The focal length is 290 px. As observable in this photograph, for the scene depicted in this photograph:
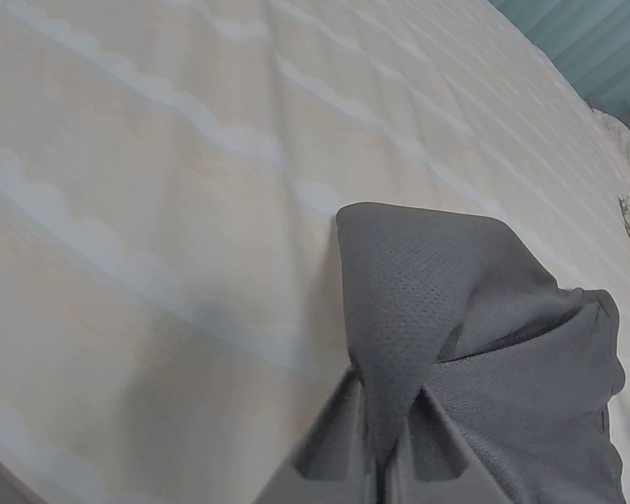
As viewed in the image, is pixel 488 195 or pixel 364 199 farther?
pixel 488 195

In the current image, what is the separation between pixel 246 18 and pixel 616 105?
2120mm

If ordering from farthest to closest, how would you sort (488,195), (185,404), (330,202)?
(488,195)
(330,202)
(185,404)

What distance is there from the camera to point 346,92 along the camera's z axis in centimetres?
18.0

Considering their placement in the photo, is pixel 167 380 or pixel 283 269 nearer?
pixel 167 380

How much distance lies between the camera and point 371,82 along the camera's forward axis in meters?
0.196

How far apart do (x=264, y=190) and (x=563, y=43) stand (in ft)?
5.796

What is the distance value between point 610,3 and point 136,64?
1.822 m

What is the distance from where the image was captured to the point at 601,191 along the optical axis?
399 mm

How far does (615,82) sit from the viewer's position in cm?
90.2

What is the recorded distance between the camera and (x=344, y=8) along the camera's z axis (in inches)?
8.90

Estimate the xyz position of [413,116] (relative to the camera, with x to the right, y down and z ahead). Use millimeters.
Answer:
(73, -104, 200)

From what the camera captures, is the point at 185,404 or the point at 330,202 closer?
the point at 185,404

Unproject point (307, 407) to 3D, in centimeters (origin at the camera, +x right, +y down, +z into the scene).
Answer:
(-0.5, 6.0, 10.8)

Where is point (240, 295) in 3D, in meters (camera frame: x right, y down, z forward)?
(-0.029, 0.017, 0.114)

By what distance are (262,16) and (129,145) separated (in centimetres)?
14.2

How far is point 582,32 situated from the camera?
0.792 m

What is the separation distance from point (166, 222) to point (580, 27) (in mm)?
1813

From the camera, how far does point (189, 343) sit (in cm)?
10.2

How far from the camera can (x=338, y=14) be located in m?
0.217

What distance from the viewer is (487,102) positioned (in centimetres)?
28.0

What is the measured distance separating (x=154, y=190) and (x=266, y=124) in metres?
0.066

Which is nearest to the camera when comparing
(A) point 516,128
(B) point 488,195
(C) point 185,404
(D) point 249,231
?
(C) point 185,404
